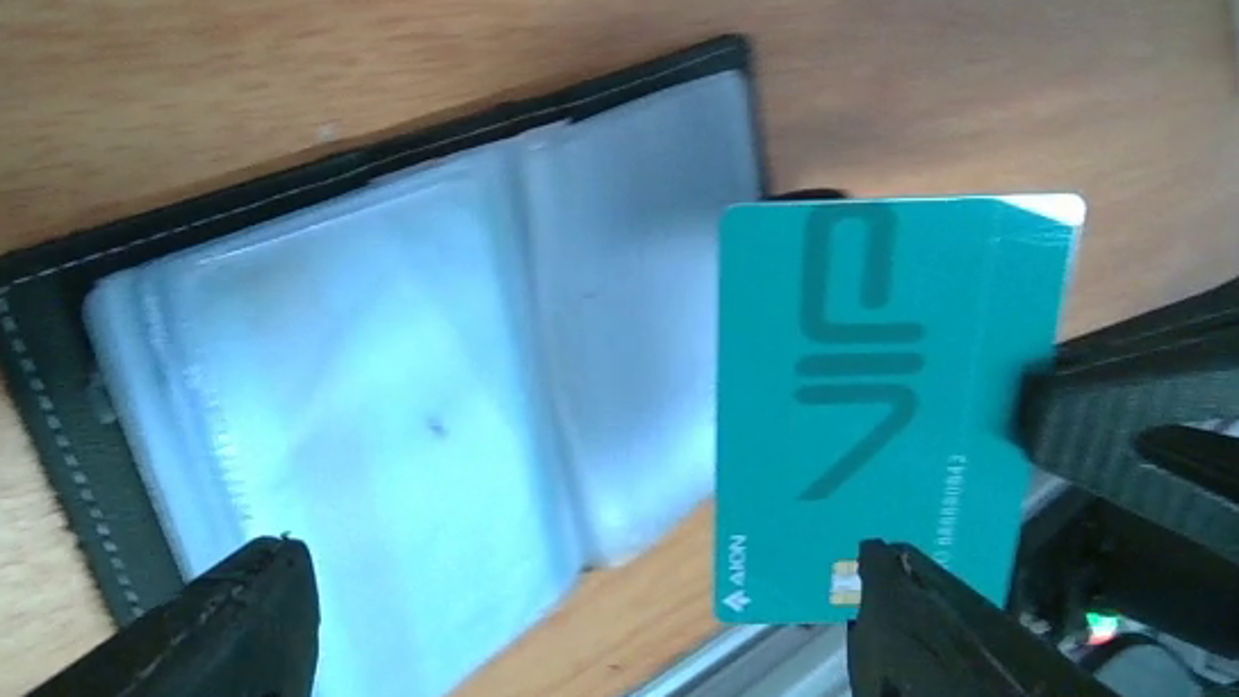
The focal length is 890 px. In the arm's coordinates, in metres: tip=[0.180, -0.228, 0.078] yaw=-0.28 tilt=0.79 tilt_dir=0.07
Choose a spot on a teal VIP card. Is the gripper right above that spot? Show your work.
Teal VIP card: at (884, 324)
Where the gripper would land: (319, 430)
Error right in the image ≈ 0.070 m
Error up in the image ≈ 0.016 m
Image right, in the arm's axes = (cos(yaw), sin(yaw)) = (cos(-0.28), sin(-0.28)) = (0.961, -0.276)
Image up, in the arm's axes = (-sin(yaw), cos(yaw)) = (0.276, 0.961)
Move = error right * image right + error up * image up = 0.070 * (0.961, -0.276) + 0.016 * (0.276, 0.961) = (0.072, -0.004) m
Target = tip + move = (0.180, -0.228) + (0.072, -0.004) = (0.252, -0.232) m
Length of the move = sqrt(0.072^2 + (-0.004)^2) = 0.072 m
Lined up (within 0.02 m)? 0.072 >= 0.02, so no
